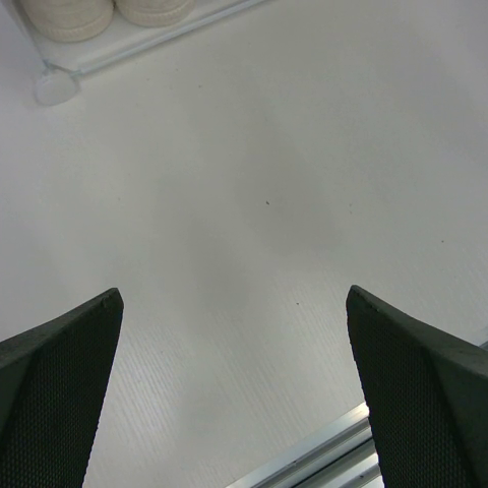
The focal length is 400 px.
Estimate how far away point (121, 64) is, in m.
0.395
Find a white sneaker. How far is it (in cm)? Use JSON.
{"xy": [68, 20], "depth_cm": 35.3}
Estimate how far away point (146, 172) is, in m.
0.377
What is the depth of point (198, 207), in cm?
37.5
